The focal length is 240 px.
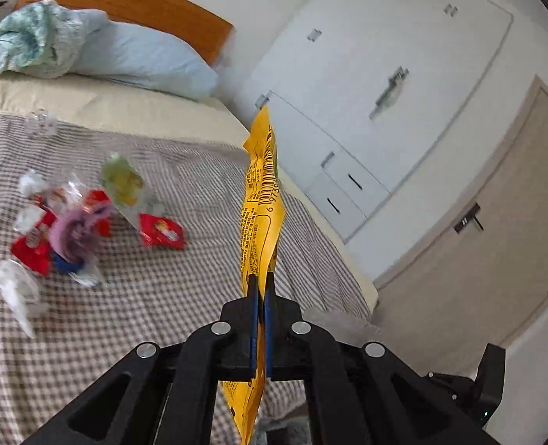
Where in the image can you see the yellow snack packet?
(263,209)

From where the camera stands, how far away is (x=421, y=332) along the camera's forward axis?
1087mm

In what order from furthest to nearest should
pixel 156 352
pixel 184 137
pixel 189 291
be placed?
pixel 184 137
pixel 189 291
pixel 156 352

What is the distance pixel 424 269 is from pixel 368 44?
1500 millimetres

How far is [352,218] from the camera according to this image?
4.554 ft

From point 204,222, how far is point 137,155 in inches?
10.59

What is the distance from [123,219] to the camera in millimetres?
391

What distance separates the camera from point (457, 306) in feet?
3.169

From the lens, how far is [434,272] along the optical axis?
3.529ft

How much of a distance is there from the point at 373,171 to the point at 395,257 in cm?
50.3

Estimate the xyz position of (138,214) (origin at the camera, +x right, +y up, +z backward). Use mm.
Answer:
(-247, 15, -389)

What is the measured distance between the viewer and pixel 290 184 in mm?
1042

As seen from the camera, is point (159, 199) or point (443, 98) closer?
point (159, 199)

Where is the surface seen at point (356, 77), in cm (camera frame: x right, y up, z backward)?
(56.3, 95.8, -131.5)

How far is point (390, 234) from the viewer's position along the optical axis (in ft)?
4.092

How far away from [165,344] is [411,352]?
141.9 centimetres

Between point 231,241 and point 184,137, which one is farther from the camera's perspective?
point 184,137

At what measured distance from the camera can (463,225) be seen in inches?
38.44
